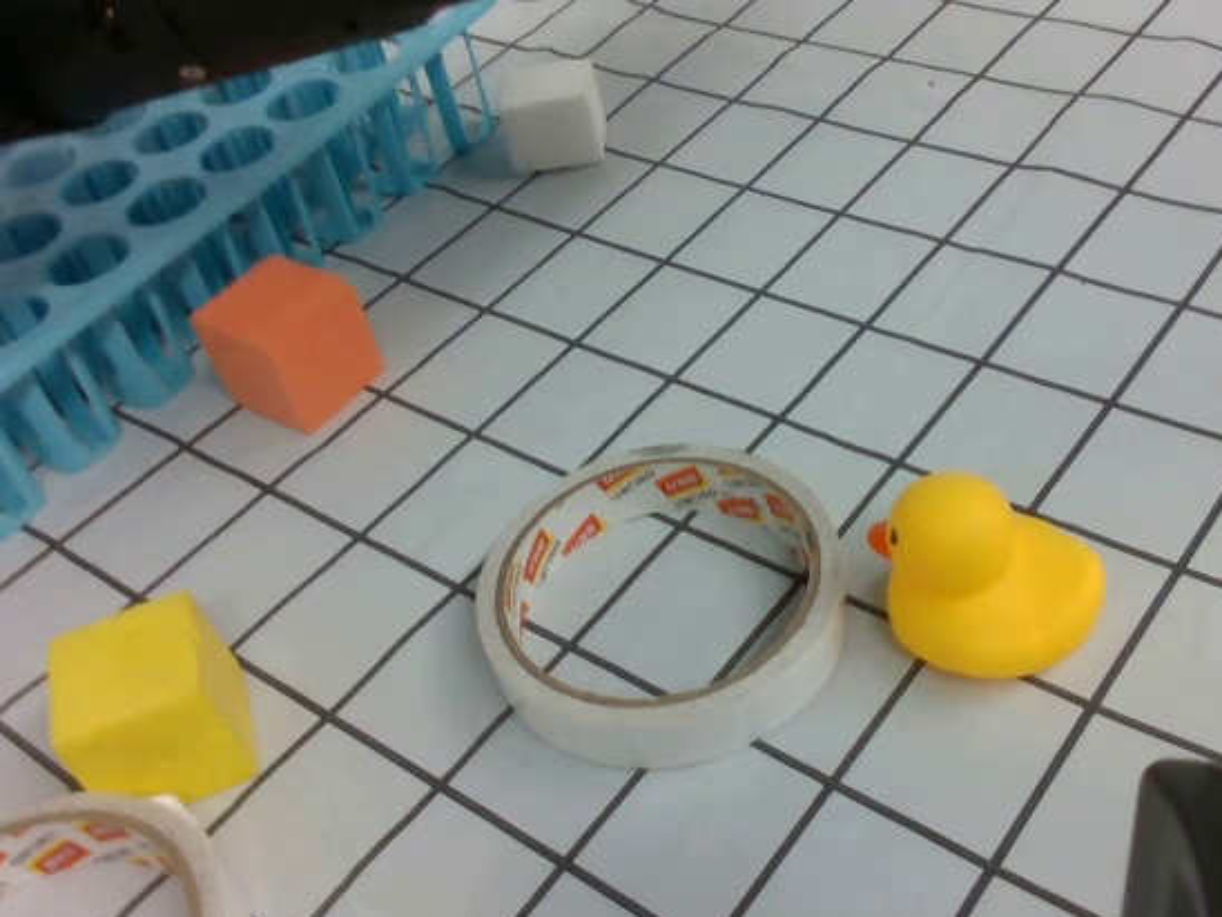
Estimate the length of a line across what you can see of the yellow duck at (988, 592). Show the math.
True size ≈ 5.3 cm
Endpoints: (881, 523), (1076, 648)
Size in the image = √((1076 − 881)² + (648 − 523)²) = 232 px
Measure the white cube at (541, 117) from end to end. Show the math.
True size ≈ 3.8 cm
Endpoints: (501, 124), (603, 107)
Size in the image = √((603 − 501)² + (124 − 107)²) = 103 px
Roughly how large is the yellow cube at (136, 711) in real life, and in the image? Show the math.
True size ≈ 5.0 cm
Endpoints: (51, 738), (245, 678)
Size in the image = √((245 − 51)² + (738 − 678)²) = 203 px
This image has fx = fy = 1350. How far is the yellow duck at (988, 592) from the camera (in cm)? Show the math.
Depth = focal length × true size / size in the image = 1350 × 5.3 / 232 = 30.8 cm
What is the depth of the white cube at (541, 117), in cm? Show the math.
Depth = focal length × true size / size in the image = 1350 × 3.8 / 103 = 49.8 cm
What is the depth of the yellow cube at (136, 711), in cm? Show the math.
Depth = focal length × true size / size in the image = 1350 × 5.0 / 203 = 33.3 cm
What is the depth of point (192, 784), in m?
0.323
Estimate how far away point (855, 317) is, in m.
0.429
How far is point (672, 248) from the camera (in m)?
0.471
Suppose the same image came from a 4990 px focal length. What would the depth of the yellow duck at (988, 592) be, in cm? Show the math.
Depth = focal length × true size / size in the image = 4990 × 5.3 / 232 = 114.0 cm
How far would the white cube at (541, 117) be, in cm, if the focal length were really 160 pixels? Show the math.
Depth = focal length × true size / size in the image = 160 × 3.8 / 103 = 5.9 cm
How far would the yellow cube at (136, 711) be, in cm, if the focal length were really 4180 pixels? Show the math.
Depth = focal length × true size / size in the image = 4180 × 5.0 / 203 = 103.0 cm
